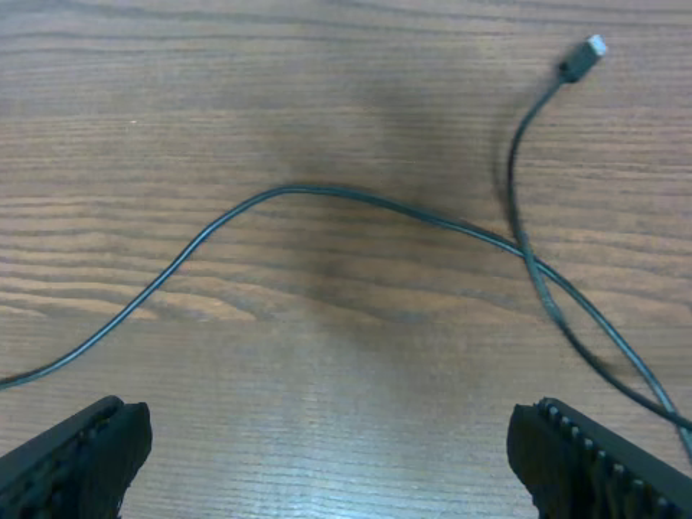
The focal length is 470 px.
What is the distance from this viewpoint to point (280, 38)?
0.33 meters

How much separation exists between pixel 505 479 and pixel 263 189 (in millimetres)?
214

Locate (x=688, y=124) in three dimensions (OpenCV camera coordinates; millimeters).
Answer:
(205, -81, 284)

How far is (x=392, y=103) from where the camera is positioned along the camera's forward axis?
12.03 inches

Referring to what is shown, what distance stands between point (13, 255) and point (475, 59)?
12.97 inches

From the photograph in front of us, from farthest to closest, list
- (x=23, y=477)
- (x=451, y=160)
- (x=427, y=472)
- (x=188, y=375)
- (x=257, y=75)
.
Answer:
(x=257, y=75) > (x=451, y=160) > (x=188, y=375) > (x=427, y=472) > (x=23, y=477)

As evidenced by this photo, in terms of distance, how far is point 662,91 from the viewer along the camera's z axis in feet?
0.96

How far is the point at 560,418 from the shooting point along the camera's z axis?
0.286ft

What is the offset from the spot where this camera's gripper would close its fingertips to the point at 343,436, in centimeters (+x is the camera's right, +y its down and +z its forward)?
(0.2, 6.2, 15.8)

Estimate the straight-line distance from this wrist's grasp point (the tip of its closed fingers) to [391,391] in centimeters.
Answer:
16.9

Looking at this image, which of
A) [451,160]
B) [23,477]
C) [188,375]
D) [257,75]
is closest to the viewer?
[23,477]

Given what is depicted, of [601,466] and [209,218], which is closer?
[601,466]

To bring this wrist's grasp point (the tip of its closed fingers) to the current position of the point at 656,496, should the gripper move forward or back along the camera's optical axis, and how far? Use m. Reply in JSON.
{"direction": "back", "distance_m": 0.033}

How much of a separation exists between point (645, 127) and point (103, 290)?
1.139ft

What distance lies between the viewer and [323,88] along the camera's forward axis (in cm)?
31.3

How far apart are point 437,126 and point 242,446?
224 millimetres

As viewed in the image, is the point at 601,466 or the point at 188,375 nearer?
the point at 601,466

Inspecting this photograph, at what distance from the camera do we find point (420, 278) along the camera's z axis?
0.896 ft

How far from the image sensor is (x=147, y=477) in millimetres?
256

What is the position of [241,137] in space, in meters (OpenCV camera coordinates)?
(-0.069, -0.081, 0.309)

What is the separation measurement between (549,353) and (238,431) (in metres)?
0.18

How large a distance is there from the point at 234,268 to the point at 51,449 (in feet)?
0.71

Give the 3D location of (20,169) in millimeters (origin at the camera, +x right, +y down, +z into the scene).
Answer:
(-226, -63, 317)

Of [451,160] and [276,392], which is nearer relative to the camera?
[276,392]

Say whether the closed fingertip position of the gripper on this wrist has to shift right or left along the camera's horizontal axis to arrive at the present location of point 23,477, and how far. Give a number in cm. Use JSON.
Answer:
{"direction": "left", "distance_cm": 4.1}

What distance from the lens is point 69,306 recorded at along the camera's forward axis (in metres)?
0.29

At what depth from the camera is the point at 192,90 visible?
322 mm
